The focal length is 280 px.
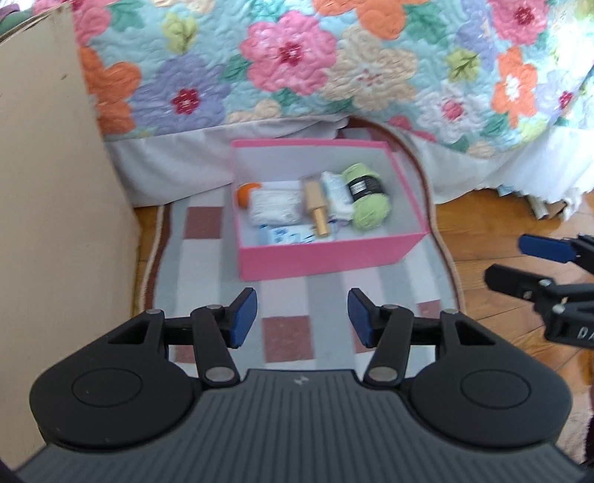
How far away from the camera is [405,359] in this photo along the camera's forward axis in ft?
0.22

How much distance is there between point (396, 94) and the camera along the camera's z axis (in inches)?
15.93

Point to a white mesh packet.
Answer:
[275, 207]

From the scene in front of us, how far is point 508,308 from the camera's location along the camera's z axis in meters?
0.48

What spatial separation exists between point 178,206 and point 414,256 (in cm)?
45.8

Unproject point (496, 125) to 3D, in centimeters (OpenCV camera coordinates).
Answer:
(36.9, -19.3, 39.5)

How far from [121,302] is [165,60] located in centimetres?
34.4

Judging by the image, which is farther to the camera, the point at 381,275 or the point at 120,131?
the point at 381,275

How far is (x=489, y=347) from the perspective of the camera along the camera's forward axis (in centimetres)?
6.2

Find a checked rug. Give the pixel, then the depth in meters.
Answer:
(208, 268), 0.422 meters

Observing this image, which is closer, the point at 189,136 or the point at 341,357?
the point at 341,357

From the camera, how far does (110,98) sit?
0.933ft

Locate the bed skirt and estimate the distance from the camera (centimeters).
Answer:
(178, 164), 43.6 centimeters

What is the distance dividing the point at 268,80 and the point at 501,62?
0.44m

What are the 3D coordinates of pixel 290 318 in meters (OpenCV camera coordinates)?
(-0.013, 0.134, 0.400)

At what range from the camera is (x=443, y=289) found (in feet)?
1.56

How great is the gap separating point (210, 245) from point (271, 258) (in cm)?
13.9

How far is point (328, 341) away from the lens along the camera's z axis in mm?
389

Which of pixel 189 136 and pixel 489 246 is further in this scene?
pixel 489 246

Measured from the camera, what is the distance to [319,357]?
0.37 metres
